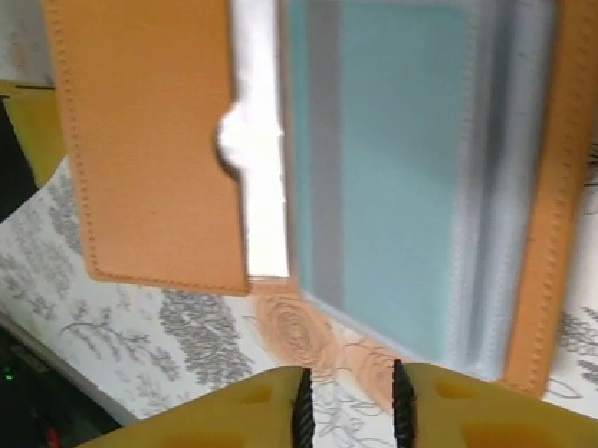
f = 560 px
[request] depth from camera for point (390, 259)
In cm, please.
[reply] It's about 13.9 centimetres away.
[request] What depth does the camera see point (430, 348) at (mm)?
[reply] Depth: 140 millimetres.
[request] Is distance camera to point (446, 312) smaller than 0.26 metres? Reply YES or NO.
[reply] YES.
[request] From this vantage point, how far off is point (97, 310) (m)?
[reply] That's 0.316 metres.
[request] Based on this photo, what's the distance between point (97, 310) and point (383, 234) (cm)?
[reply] Somewhere around 22.4 centimetres.
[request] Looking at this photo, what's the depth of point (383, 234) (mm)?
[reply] The camera is 138 millimetres from point (383, 234).
